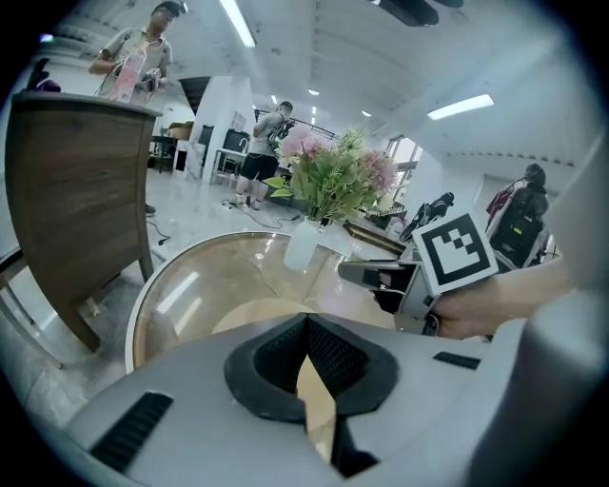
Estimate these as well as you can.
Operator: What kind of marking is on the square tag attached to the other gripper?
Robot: It has a black-and-white blocky pattern, like a fiducial marker.
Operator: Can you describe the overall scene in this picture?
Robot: A fisheye view shows a bright white room with a round glass table, on which flowers stand in a pale vase. A wooden cabinet is on the left, and two people are standing farther back. Gripper jaws fill the foreground, and a hand holds another gripper on the right.
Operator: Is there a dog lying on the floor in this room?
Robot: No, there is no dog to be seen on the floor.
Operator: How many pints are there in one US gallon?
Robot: Eight pints
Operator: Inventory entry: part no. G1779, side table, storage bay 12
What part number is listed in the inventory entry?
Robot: The part number listed is G1779.
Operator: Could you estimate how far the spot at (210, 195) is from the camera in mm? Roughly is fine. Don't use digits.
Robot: one thousand nine hundred thirty-two millimetres
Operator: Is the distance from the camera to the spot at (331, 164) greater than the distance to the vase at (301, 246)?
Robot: no
